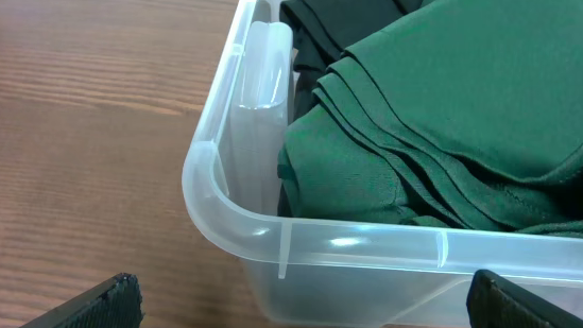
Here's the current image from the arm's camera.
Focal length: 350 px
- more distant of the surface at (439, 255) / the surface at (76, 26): The surface at (76, 26).
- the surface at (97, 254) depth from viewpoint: 0.220 metres.
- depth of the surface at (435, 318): 0.193 metres.
